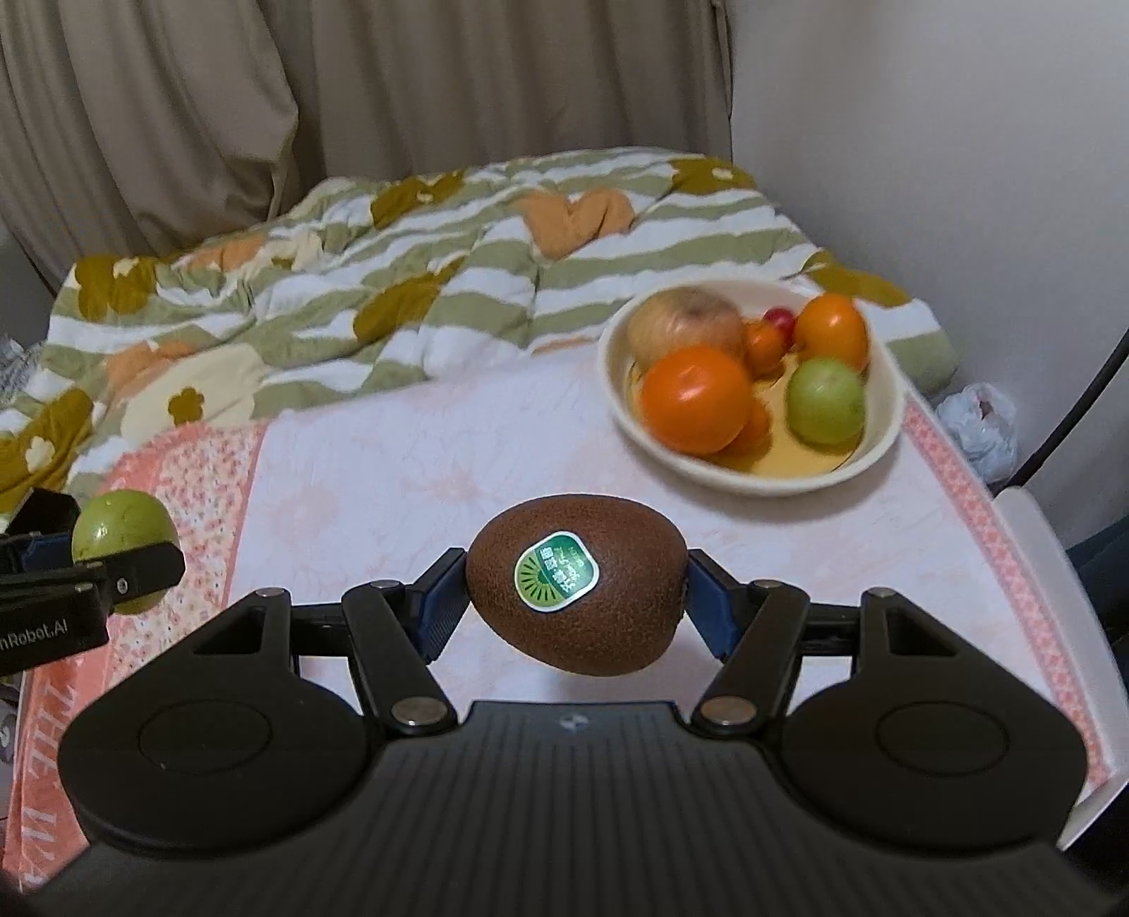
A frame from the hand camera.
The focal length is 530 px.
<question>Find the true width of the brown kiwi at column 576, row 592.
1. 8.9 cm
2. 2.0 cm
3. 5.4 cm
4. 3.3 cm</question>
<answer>3</answer>
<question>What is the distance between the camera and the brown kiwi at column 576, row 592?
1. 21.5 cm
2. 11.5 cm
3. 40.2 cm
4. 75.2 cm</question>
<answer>2</answer>
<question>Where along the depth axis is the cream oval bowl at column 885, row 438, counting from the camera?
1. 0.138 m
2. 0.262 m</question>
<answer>2</answer>
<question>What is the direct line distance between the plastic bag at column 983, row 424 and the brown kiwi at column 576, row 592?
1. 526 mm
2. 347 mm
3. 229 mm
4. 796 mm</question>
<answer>4</answer>
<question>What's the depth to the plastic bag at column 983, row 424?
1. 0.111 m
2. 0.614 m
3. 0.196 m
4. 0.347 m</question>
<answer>2</answer>
